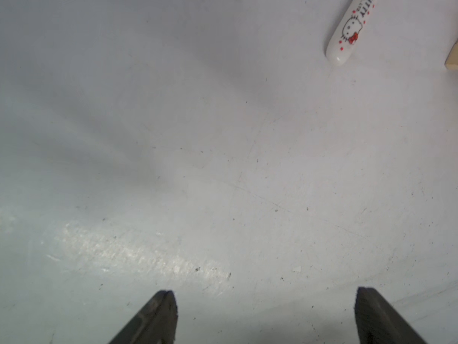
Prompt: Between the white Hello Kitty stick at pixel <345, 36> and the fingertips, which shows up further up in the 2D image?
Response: In the 2D image, the white Hello Kitty stick at pixel <345, 36> appears further up.

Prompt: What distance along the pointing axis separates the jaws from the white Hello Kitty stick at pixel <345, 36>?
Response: The white Hello Kitty stick at pixel <345, 36> is 0.109 m ahead.

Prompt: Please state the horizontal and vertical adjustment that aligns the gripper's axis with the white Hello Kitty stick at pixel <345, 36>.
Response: The sideways and vertical offset from the gripper's axis to the white Hello Kitty stick at pixel <345, 36> is 0.054 m to the right and 0.078 m up.

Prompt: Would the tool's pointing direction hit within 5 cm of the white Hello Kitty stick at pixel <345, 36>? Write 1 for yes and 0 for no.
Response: 0

